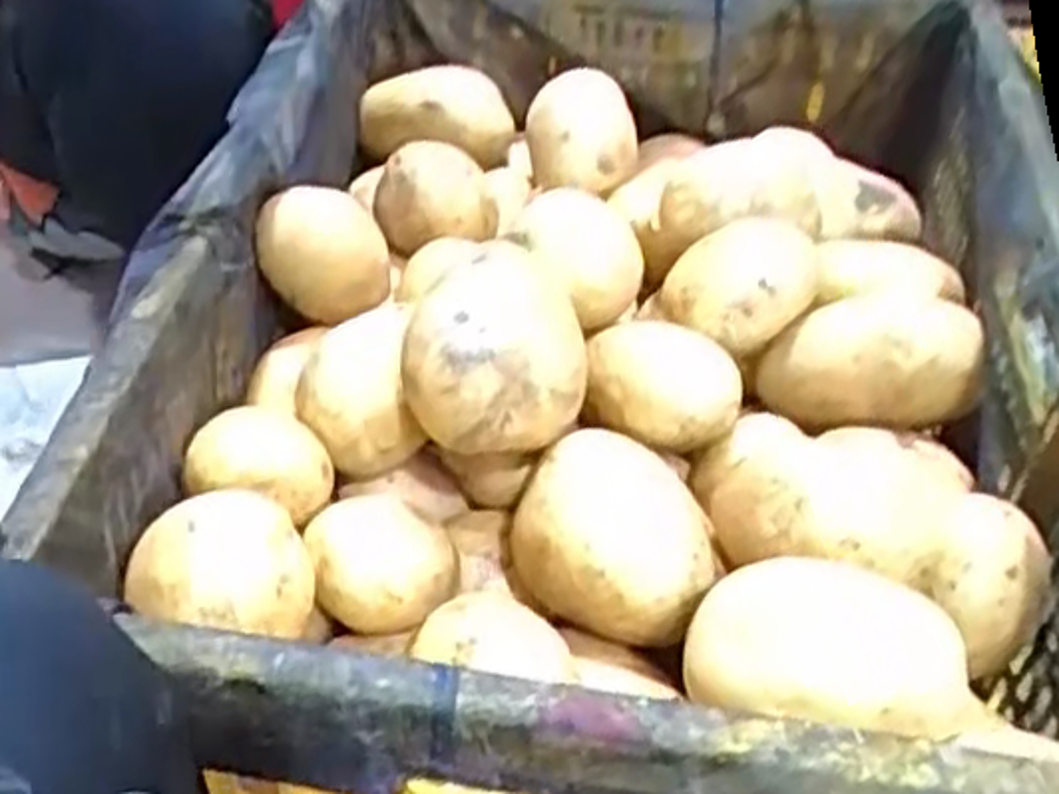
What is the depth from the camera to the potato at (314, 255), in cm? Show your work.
Opposite edges: (324, 186), (325, 325)
Physical size across the view ≈ 6.8 cm
Size in the image = sqrt((325 - 324)^2 + (325 - 186)^2) = 139 px
Focal length ≈ 1270 px
Distance = focal length * physical size / size in the image = 1270 * 6.8 / 139 = 62.1 cm
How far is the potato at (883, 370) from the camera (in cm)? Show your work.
Opposite edges: (755, 370), (983, 363)
Physical size across the view ≈ 10.7 cm
Size in the image = sqrt((983 - 755)^2 + (370 - 363)^2) = 228 px
Distance = focal length * physical size / size in the image = 1270 * 10.7 / 228 = 59.6 cm
